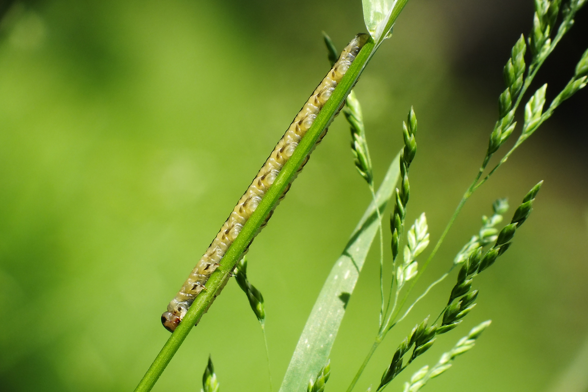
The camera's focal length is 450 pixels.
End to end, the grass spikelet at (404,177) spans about 10 millimeters.
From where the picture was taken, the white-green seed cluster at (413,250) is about 32 millimeters away.
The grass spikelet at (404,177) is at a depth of 31 millimeters.
